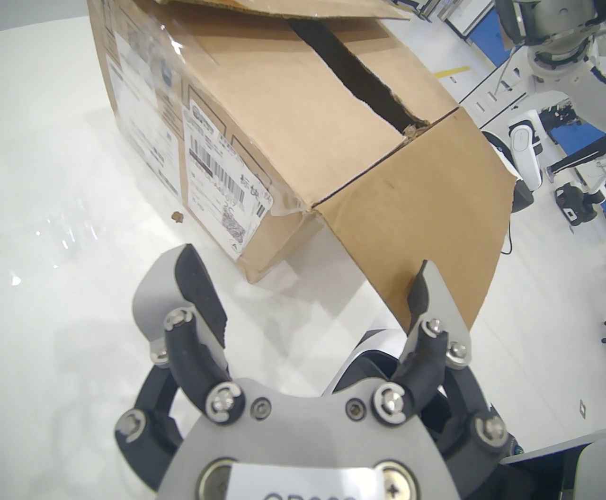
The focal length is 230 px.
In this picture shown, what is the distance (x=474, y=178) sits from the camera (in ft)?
0.631

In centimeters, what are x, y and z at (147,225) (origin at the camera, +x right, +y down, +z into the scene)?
(-16.4, -2.5, 22.2)

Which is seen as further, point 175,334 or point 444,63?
point 444,63

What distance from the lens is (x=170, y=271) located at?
0.288ft

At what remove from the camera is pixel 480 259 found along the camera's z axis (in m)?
0.157

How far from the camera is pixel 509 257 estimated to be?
1915mm

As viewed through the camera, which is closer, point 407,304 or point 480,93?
point 407,304

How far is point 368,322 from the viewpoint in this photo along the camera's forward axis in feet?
0.982

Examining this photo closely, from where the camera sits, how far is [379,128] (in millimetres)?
153

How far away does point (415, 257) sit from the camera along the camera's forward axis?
0.134 metres

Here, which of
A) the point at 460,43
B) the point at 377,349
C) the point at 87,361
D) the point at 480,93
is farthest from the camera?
the point at 460,43

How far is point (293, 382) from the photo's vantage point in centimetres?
23.1

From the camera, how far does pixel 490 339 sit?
1.451 metres

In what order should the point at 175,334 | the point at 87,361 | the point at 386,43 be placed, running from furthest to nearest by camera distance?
the point at 386,43
the point at 87,361
the point at 175,334

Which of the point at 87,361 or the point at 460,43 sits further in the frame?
the point at 460,43

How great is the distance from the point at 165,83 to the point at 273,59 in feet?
0.222

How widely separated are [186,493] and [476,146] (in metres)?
0.300

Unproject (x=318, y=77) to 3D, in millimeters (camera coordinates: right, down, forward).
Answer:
(6, -115, 147)

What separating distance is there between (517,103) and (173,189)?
3.162 meters

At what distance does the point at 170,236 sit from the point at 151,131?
0.097m

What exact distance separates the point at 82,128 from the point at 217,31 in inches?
8.47

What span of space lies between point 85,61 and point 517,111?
3176 mm

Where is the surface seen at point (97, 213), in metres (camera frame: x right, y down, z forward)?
(-0.204, -0.035, 0.207)
